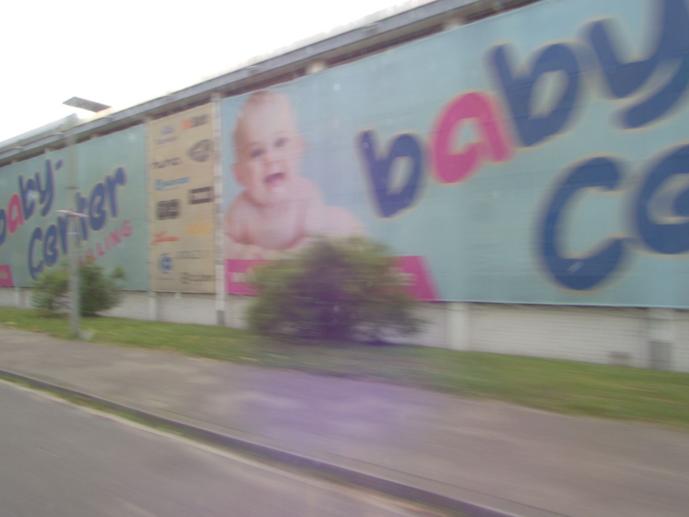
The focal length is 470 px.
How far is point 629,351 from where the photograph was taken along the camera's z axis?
9.20m

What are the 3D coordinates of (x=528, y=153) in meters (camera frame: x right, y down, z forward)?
(3.77, -2.08, 9.83)

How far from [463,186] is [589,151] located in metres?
2.47

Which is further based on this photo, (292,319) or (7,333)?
(7,333)

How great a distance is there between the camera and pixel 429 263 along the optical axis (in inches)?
433

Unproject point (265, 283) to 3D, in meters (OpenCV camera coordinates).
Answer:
(-1.31, 0.41, 7.64)

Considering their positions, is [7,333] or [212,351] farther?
[7,333]

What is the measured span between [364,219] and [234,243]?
186 inches

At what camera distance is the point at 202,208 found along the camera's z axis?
1526 centimetres

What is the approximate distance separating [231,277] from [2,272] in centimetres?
1712

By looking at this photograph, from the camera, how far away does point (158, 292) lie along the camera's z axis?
55.3 ft

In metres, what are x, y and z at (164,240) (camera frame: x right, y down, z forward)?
(-6.42, -0.61, 16.30)

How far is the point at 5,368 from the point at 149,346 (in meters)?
2.15

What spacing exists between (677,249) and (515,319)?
10.3 feet

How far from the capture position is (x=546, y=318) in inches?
392

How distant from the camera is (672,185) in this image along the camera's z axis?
8.54 meters

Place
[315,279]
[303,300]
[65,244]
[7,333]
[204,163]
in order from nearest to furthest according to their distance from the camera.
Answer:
[303,300] < [315,279] < [7,333] < [204,163] < [65,244]

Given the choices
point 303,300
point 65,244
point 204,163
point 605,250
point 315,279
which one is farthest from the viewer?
point 65,244

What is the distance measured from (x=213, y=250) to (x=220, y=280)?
102 cm

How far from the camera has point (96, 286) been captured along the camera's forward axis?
1315 cm

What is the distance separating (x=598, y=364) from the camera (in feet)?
31.0

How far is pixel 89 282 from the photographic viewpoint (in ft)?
42.7

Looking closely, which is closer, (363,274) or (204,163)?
(363,274)
